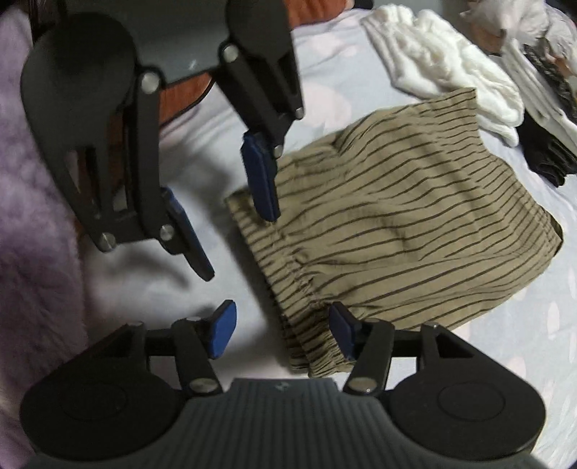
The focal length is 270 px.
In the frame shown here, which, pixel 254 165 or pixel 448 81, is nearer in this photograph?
pixel 254 165

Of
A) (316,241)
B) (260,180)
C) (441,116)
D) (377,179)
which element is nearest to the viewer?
(260,180)

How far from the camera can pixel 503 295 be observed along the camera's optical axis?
209 mm

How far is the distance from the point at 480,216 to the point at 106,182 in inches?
12.47

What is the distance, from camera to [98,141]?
70 mm

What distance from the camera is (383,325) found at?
0.091 m

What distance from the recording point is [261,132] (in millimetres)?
133

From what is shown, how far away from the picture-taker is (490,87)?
305mm

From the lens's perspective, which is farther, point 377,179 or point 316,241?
point 377,179

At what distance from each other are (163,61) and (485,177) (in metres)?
0.370

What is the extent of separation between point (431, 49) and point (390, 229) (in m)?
0.334

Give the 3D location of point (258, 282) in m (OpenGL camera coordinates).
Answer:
(-0.021, -0.032, -0.204)

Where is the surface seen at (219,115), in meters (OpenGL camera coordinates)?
(-0.066, 0.126, -0.246)

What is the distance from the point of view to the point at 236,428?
40 mm

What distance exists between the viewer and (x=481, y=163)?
284 mm

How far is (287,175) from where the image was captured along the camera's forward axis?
0.207 m

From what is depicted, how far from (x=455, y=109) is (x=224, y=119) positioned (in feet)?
1.036
